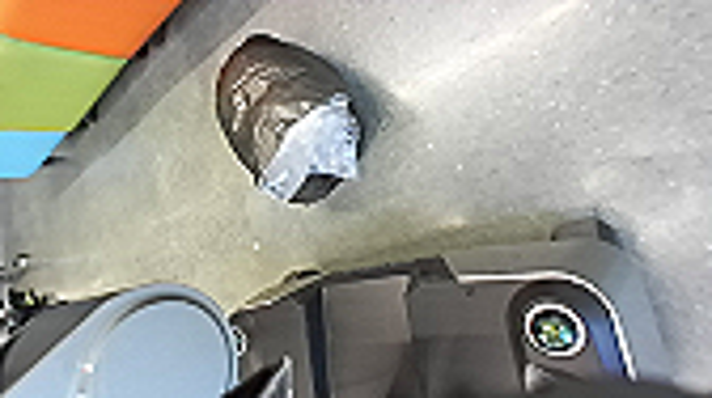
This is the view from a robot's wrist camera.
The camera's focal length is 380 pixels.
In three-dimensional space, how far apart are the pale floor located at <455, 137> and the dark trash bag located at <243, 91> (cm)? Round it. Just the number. 42
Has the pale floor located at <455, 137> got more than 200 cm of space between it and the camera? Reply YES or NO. NO
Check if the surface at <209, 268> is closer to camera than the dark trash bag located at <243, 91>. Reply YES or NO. NO
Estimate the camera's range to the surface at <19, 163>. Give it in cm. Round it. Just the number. 163
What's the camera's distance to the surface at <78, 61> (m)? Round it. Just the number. 1.12
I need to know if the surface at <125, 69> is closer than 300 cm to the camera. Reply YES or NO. YES
